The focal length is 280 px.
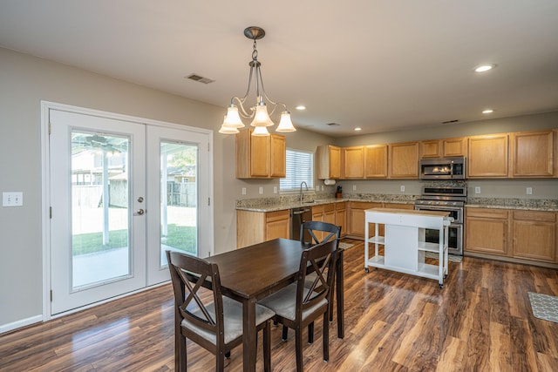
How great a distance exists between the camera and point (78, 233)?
111 inches

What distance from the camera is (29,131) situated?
8.26ft

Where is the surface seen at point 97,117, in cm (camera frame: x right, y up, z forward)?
(-191, 73, 292)

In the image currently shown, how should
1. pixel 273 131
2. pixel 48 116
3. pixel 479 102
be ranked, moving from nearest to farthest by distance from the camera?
1. pixel 48 116
2. pixel 479 102
3. pixel 273 131

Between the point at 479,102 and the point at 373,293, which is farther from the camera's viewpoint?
the point at 479,102

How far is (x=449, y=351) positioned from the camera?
85.4 inches

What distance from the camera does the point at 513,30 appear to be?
2.09 m

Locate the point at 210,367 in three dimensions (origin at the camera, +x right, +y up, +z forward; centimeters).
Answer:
(-49, -131, 200)

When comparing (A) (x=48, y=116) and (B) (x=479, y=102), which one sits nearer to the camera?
(A) (x=48, y=116)

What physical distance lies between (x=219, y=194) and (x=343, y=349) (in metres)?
2.67

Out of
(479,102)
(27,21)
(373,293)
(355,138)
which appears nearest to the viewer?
(27,21)

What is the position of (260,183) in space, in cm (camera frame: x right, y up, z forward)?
(-33, 5, 488)

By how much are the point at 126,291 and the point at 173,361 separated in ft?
4.91

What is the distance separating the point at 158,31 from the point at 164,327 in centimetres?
251

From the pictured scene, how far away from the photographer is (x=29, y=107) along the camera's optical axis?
2.51 m

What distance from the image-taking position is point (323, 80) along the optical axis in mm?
3125

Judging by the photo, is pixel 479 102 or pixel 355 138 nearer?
pixel 479 102

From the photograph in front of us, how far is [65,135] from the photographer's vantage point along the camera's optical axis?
8.93 ft

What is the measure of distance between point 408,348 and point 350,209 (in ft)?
13.9

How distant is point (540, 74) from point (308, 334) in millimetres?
3540

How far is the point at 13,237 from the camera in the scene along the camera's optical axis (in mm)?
2453

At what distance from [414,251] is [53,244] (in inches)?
163

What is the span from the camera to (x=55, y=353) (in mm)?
2152
